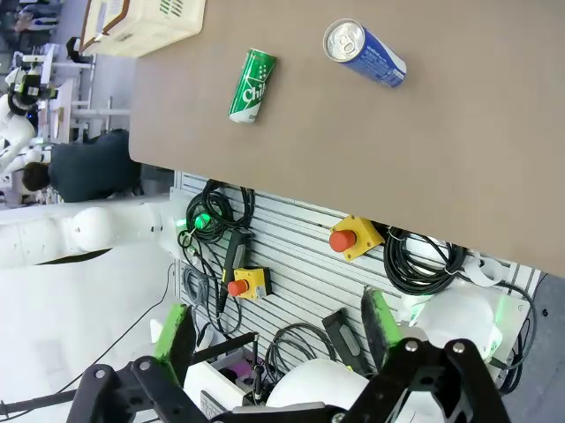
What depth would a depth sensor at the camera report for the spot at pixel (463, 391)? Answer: 0.078 metres.
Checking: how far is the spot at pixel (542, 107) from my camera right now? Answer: 0.277 metres.
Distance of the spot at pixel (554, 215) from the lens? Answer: 0.285 metres.
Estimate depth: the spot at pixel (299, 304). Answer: 0.748 metres.
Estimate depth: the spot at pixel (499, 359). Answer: 0.429 metres.
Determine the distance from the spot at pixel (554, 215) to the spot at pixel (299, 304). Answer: 0.586 metres.
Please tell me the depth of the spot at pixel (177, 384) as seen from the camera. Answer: 0.088 metres.
